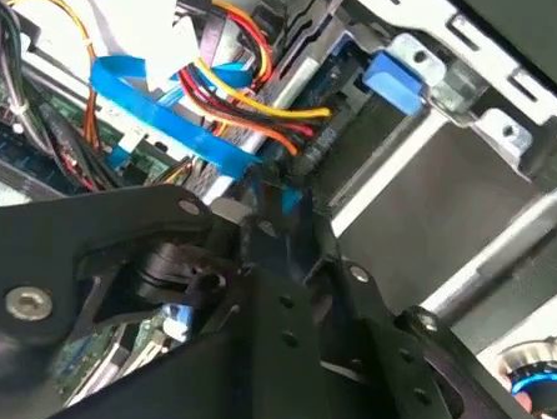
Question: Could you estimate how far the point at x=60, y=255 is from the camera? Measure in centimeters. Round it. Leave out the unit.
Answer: 8

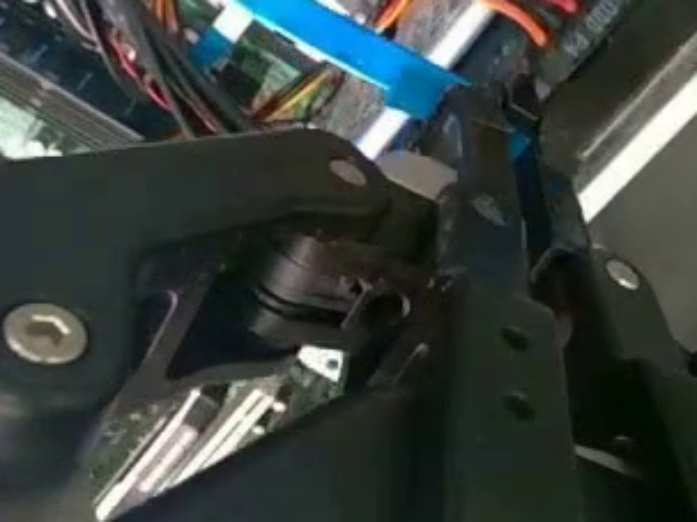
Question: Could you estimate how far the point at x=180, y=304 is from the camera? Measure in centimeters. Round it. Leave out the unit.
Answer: 10

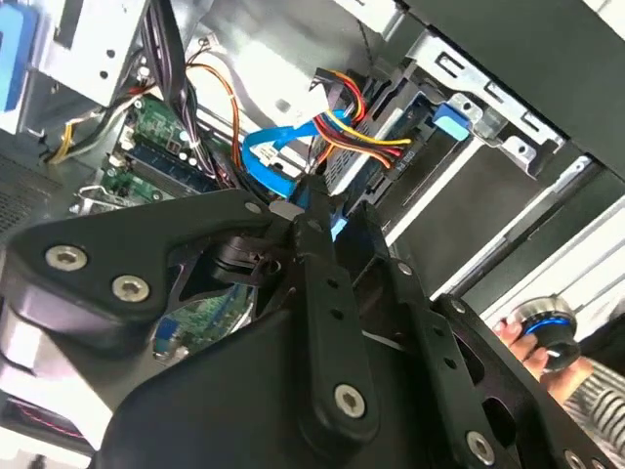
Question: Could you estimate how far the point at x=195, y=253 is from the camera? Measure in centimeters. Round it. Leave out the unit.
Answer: 9

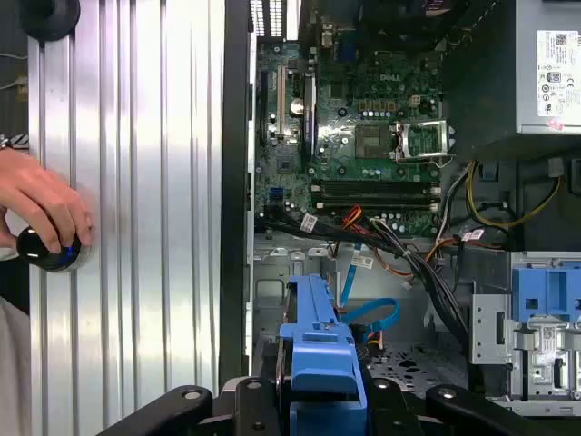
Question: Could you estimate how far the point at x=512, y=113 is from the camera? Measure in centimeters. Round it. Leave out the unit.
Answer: 32

